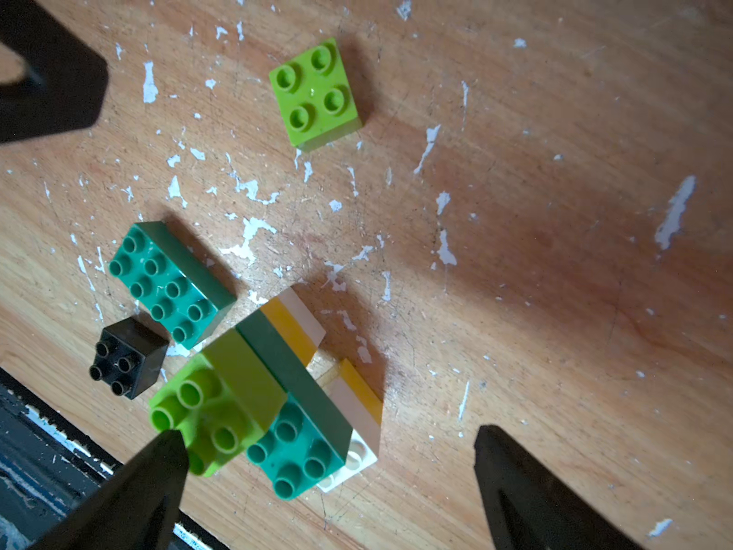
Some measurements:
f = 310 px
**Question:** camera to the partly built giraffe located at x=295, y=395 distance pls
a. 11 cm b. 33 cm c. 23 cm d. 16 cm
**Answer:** a.

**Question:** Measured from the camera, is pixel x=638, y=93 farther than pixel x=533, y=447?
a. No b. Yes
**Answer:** a.

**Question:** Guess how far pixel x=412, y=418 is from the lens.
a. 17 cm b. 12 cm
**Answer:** a.

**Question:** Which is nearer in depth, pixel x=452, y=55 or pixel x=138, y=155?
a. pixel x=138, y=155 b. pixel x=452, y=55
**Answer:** b.

